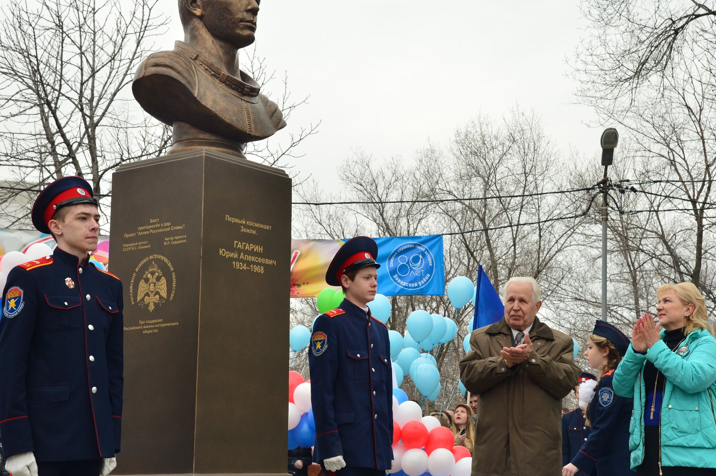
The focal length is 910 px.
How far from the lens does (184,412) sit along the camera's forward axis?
522 cm

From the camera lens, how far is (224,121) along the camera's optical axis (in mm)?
5887

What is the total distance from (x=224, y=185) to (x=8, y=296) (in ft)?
5.48

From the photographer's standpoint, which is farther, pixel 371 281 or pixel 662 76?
pixel 662 76

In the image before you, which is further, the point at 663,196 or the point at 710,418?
the point at 663,196

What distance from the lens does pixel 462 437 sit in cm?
1029

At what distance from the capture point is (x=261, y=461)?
18.1 ft

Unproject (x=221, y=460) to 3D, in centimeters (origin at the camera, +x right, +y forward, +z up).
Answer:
(-78, 526, -127)

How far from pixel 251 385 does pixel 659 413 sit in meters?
2.37

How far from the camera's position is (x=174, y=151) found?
5.88 meters

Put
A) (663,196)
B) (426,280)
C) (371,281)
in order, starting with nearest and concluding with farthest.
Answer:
1. (371,281)
2. (426,280)
3. (663,196)

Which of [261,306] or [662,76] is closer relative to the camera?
[261,306]

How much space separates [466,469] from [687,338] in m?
4.16

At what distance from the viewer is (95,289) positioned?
4477 millimetres

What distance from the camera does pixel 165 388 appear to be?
535 cm

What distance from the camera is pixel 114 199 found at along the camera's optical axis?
592 centimetres

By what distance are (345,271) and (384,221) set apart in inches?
1019

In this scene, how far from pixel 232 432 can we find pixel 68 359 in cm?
138

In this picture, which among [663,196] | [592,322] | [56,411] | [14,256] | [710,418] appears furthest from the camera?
[592,322]

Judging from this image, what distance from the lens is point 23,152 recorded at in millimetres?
15158

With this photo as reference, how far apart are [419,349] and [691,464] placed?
8634 mm

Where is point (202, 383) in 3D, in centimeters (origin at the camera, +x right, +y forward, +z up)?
(-88, 524, -83)

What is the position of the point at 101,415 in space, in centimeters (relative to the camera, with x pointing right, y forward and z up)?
(-118, 425, -82)
